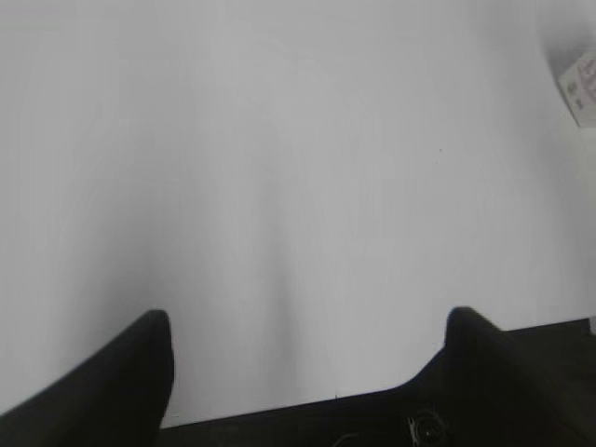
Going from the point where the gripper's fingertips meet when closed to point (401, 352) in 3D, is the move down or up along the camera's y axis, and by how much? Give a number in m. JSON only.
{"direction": "down", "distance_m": 0.054}

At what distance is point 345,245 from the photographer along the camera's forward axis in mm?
298

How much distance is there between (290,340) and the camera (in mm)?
286

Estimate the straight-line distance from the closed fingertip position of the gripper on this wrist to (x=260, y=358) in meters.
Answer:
0.18

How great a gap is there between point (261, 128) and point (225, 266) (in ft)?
0.32

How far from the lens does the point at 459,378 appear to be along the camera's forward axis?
109 millimetres

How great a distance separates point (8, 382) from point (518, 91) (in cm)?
38.1

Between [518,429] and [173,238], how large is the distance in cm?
25.0

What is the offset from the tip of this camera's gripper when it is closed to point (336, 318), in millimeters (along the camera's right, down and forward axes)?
(22, 34, 168)

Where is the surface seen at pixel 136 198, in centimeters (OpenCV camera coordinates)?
(-10.8, -0.6, 30.7)

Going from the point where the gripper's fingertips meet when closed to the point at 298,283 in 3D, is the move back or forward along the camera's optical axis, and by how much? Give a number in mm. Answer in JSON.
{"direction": "forward", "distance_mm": 174}

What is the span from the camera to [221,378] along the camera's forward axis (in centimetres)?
28.2

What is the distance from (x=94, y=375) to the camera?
8.7 centimetres

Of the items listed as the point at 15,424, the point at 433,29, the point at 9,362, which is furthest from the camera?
the point at 433,29

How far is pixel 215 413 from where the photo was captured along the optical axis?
0.920 ft

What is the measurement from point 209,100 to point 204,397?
0.20 meters

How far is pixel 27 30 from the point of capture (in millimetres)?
343

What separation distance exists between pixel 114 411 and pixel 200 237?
0.22 meters

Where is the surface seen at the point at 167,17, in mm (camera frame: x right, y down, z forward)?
(-98, -143, 346)

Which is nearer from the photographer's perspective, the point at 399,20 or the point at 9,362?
the point at 9,362

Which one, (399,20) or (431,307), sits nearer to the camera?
(431,307)

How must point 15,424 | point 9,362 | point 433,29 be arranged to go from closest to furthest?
point 15,424
point 9,362
point 433,29

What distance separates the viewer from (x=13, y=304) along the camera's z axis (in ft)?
0.95

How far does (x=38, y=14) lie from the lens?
0.35m

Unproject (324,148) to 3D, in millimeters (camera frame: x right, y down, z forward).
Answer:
(18, -41, 313)

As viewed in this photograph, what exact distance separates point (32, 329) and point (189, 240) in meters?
0.11
